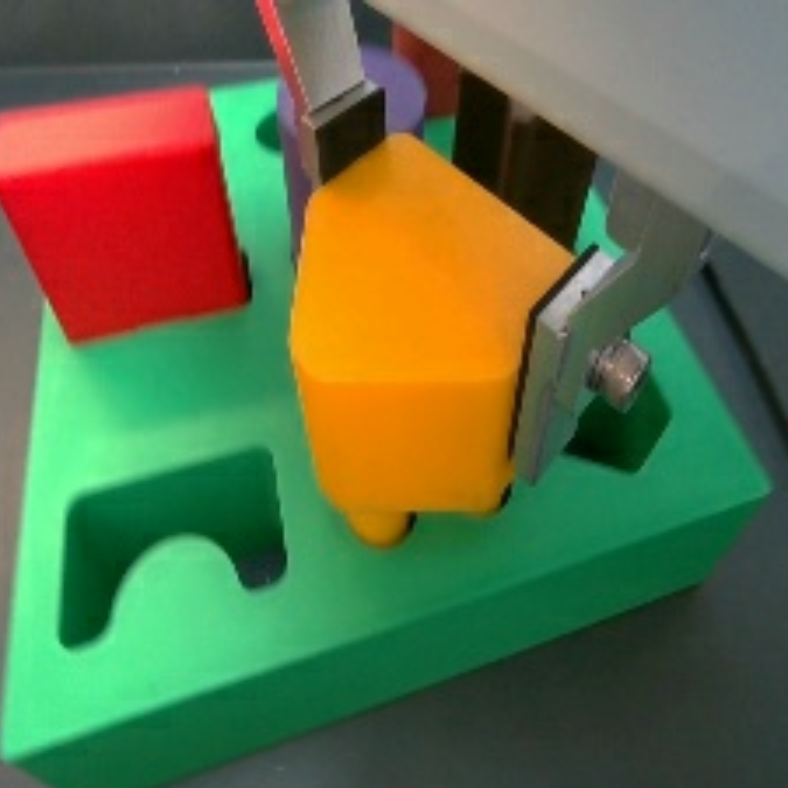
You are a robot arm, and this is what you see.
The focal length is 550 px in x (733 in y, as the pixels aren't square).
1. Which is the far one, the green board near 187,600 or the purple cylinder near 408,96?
That's the purple cylinder.
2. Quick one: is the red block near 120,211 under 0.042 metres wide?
no
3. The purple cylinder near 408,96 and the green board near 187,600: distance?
It comes to 5.3 inches.
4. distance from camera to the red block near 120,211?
6.5 inches.
